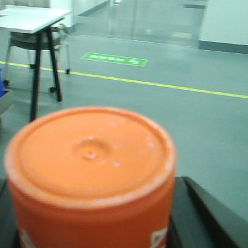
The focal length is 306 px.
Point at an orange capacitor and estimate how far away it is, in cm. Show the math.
Position in the image: (91, 175)
Edge pixels: (9, 190), (173, 190)
Apparent span = 173 - 9 = 164 px
Physical span ≈ 4.0 cm
Depth = focal length · physical span / apparent span = 306 · 4.0 / 164 = 7.5 cm
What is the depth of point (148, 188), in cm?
7.0
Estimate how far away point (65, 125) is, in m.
0.09
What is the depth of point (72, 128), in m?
0.09
